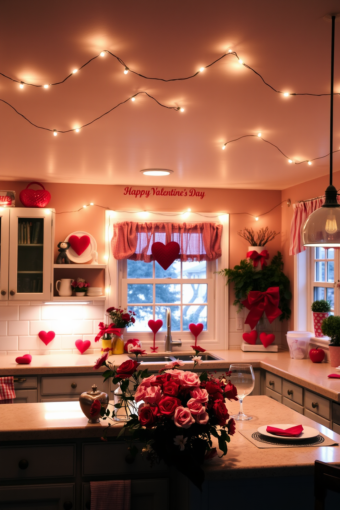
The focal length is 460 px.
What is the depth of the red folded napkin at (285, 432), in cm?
184.6
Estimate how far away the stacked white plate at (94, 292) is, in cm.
414.1
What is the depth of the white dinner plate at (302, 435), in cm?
186.6
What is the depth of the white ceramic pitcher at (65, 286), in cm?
410.2
